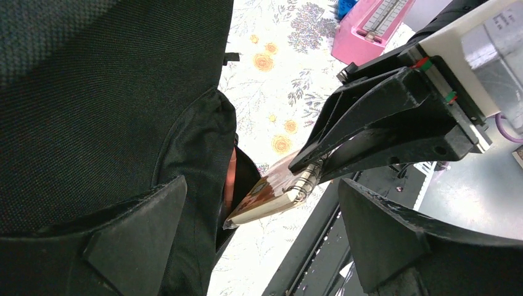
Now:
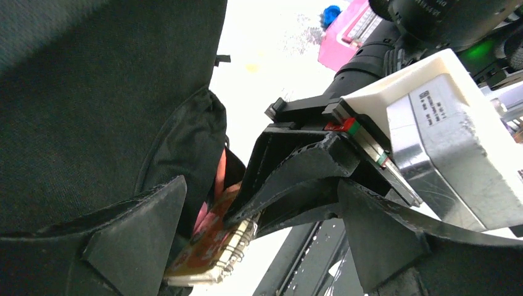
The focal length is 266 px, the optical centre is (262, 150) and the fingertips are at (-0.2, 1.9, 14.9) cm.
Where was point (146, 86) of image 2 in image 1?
[152, 91]
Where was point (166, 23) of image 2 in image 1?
[169, 27]
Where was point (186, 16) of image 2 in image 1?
[190, 19]
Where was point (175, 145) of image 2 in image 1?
[184, 147]
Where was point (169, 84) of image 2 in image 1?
[175, 87]
